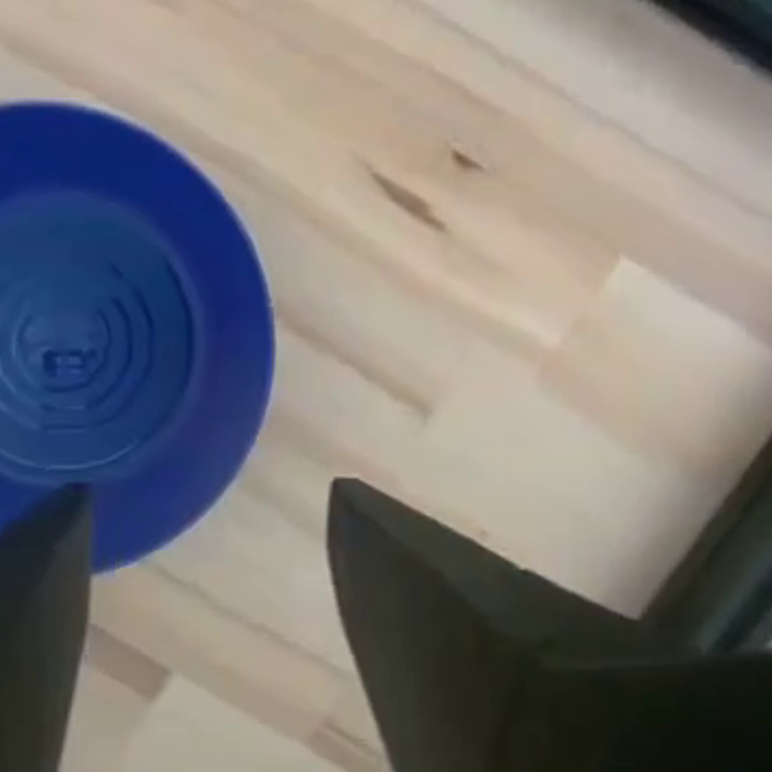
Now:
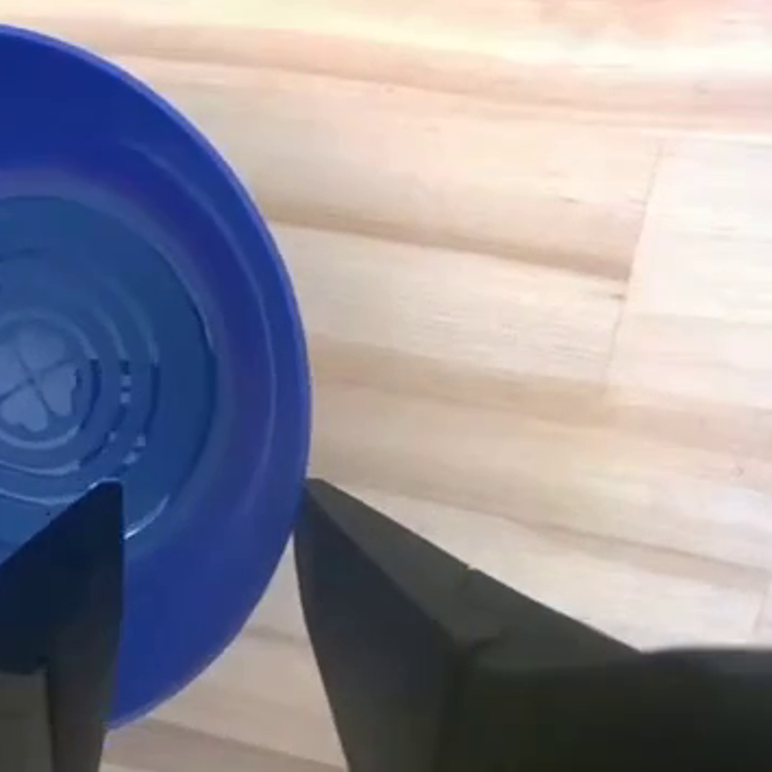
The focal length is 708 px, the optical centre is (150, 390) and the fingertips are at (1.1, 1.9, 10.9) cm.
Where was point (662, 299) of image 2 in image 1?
[445, 438]
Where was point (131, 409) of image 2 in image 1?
[119, 381]
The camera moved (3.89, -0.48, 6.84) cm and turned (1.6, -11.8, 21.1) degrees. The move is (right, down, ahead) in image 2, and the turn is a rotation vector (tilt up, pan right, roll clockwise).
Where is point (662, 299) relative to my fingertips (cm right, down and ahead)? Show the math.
Same point in image 1: (445, 438)
Lens distortion: small, but the point shifts too little to triangulate reliably
Depth ~ 13.1 cm
Right of the camera = (x - centre x) * depth / focal length = (662 - 150) * 13.1 / 708 = 9.5 cm
Down from the camera = (y - centre y) * depth / focal length = (299 - 390) * 13.1 / 708 = -1.7 cm
Offset = (right, down, depth) - fingertips = (9.5, -1.7, 13.1) - (1.1, 1.9, 10.9) = (8.4, -3.6, 2.2) cm
Would the fingertips close on that exact spot? no
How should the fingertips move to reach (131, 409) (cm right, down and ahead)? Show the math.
Same point in image 1: (119, 381)
Lens distortion: small
Corrected for the turn = (119, 381) rotated by (-1.6, 11.8, -21.1) degrees = (265, 385)
Parallax in x = 265 - 131 = 134 px
Pixels from centre = 265 - 150 = 115 px
Depth = (focal length * move right - pixels from centre * move ahead) / parallax = (708 * 3.89 - 115 * 6.84) / 134 = (2754.12 - 786.6) / 134 = 1967.52 / 134 = 14.7 cm
Right of the camera = (x - centre x) * depth / focal length = (131 - 150) * 14.7 / 708 = -0.4 cm
Down from the camera = (y - centre y) * depth / focal length = (409 - 390) * 14.7 / 708 = 0.4 cm
Offset = (right, down, depth) - fingertips = (-0.4, 0.4, 14.7) - (1.1, 1.9, 10.9) = (-1.5, -1.5, 3.8) cm
Would the fingertips close on that exact spot? no
